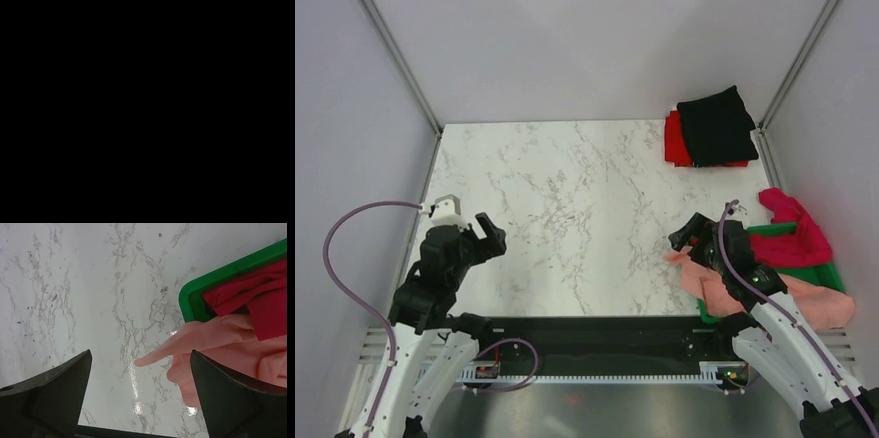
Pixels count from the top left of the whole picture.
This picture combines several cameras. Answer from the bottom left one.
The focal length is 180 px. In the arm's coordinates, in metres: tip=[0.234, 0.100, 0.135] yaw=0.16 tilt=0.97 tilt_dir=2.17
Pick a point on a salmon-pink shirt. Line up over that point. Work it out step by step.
Salmon-pink shirt: at (215, 344)
Spot straight below the gripper: (159, 350)
Error right in the image ≈ 0.053 m
Error up in the image ≈ 0.008 m
Image right, in the arm's axes = (cos(yaw), sin(yaw)) = (cos(0.16), sin(0.16)) = (0.987, 0.159)
Image up, in the arm's axes = (-sin(yaw), cos(yaw)) = (-0.159, 0.987)
Move = error right * image right + error up * image up = 0.053 * (0.987, 0.159) + 0.008 * (-0.159, 0.987) = (0.051, 0.016) m
Target = tip + move = (0.234, 0.100) + (0.051, 0.016) = (0.285, 0.116) m
Length of the move = sqrt(0.051^2 + 0.016^2) = 0.053 m
Lined up before moving (within 0.02 m)? 0.053 >= 0.02, so no
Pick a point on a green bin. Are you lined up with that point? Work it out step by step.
Green bin: at (211, 281)
Spot straight below the gripper: (159, 350)
Error right in the image ≈ 0.047 m
Error up in the image ≈ 0.067 m
Image right, in the arm's axes = (cos(yaw), sin(yaw)) = (cos(0.16), sin(0.16)) = (0.987, 0.159)
Image up, in the arm's axes = (-sin(yaw), cos(yaw)) = (-0.159, 0.987)
Move = error right * image right + error up * image up = 0.047 * (0.987, 0.159) + 0.067 * (-0.159, 0.987) = (0.036, 0.074) m
Target = tip + move = (0.234, 0.100) + (0.036, 0.074) = (0.270, 0.174) m
Length of the move = sqrt(0.036^2 + 0.074^2) = 0.082 m
Lined up (within 0.02 m)? 0.082 >= 0.02, so no
